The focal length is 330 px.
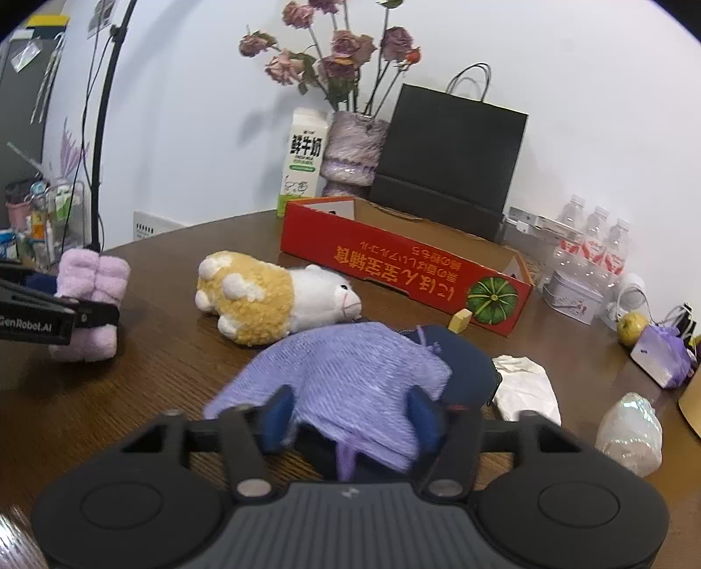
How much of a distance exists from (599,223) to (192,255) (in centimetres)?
75.5

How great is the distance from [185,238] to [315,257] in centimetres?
19.8

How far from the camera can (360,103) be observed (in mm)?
645

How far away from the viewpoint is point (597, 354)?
0.389 meters

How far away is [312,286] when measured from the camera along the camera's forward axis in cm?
24.5

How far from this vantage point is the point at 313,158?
0.586 metres

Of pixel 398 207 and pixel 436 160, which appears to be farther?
pixel 398 207

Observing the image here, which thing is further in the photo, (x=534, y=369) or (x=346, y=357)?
(x=534, y=369)

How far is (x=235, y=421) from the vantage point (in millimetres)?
83

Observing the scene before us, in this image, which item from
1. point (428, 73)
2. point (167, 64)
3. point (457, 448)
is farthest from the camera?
point (167, 64)

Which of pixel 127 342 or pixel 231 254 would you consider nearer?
pixel 127 342

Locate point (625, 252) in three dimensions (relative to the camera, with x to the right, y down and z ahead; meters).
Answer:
(0.582, -0.135, 0.500)

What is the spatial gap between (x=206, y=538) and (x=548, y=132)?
30.50 inches

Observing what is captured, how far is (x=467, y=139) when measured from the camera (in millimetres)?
503

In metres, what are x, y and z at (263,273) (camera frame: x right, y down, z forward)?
(-0.062, -0.030, 0.222)

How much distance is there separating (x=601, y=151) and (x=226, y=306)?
760mm

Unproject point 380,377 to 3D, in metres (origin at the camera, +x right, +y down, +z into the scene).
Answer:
(0.011, 0.025, 0.130)

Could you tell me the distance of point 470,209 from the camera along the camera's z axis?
54.3 cm

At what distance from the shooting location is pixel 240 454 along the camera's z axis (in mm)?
67

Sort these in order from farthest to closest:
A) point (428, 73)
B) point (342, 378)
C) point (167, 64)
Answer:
point (167, 64) > point (428, 73) > point (342, 378)

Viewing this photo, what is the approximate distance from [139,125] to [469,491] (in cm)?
141.2

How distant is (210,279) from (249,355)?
0.070 m

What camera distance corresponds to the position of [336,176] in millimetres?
600
